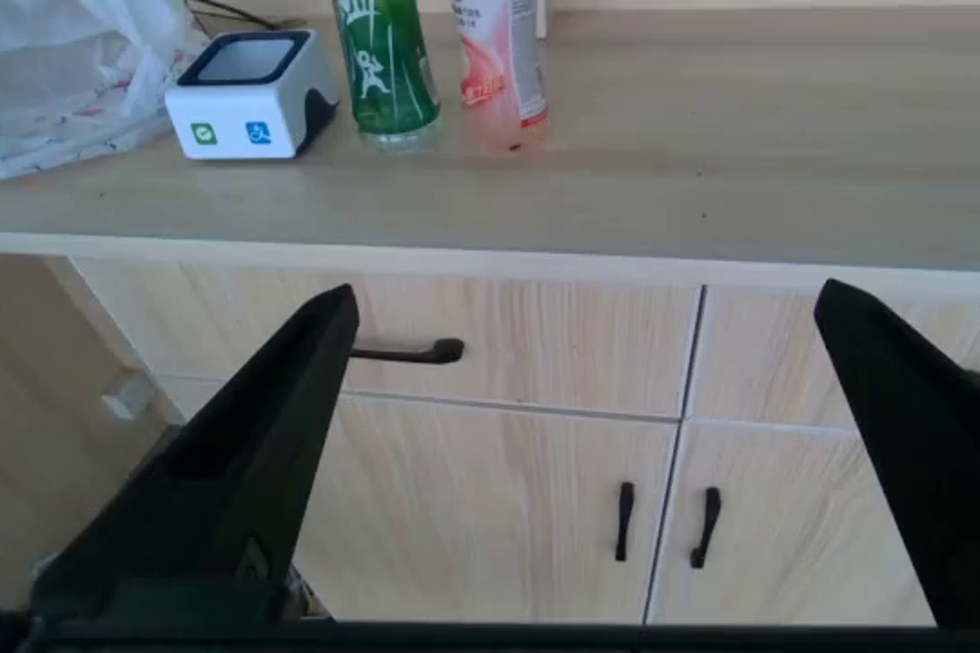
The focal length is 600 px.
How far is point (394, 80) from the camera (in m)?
0.441
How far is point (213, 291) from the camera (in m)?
0.434
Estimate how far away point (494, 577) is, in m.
0.792
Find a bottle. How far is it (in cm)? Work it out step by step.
Location: (503, 93)
Endpoints: (463, 77), (541, 69)
Size in pixels = √((541 − 463)² + (77 − 69)²) = 78 px
Physical size ≈ 5.6 cm
Depth = focal length × physical size ÷ size in pixels = 600 × 5.6 ÷ 78 = 43.1 cm
